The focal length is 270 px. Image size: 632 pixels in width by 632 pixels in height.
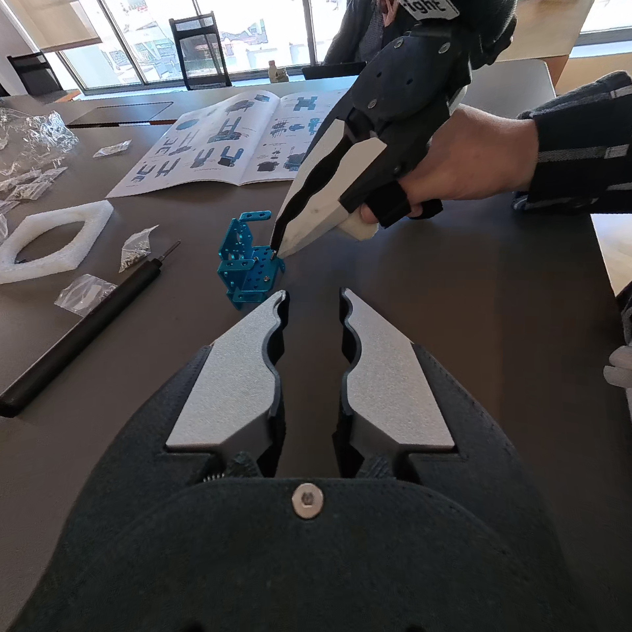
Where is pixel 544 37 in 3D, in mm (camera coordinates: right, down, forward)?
(1592, -1937, 1843)

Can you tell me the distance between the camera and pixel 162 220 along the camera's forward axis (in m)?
0.32

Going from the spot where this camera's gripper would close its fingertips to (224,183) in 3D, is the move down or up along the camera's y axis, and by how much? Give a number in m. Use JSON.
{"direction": "up", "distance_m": 0.159}

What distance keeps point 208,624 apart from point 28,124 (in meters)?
1.01

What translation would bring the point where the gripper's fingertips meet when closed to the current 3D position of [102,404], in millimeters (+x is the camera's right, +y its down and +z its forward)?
(-153, 78, 38)

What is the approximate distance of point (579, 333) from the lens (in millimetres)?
166

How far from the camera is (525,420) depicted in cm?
14.4

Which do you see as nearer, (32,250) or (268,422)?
(268,422)

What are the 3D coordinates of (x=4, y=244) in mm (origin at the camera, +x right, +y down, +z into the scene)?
(-378, -87, 322)

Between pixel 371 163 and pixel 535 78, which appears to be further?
pixel 535 78

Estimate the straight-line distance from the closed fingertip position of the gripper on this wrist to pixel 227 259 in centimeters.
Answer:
6.8

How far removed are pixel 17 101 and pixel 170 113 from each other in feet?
11.06

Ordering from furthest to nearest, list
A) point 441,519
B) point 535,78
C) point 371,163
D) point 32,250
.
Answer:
point 535,78
point 32,250
point 371,163
point 441,519

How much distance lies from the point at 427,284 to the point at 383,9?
2.05 metres

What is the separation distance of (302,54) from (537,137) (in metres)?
3.85

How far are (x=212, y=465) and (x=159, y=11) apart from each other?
4.81 m

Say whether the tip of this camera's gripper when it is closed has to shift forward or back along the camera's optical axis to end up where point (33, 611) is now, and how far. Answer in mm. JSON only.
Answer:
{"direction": "back", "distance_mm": 112}

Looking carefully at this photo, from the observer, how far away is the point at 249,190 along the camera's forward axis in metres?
0.33

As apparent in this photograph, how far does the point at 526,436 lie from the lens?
0.14 m

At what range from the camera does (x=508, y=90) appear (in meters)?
0.37

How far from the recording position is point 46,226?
345 millimetres

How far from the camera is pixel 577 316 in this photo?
0.17 m

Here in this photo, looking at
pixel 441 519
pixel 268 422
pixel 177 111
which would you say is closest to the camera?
pixel 441 519

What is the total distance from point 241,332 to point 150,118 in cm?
69.3

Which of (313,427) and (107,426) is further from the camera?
(107,426)

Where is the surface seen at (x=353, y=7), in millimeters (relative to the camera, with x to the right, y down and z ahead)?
(215, -1758, 1512)

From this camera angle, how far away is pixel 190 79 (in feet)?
7.49
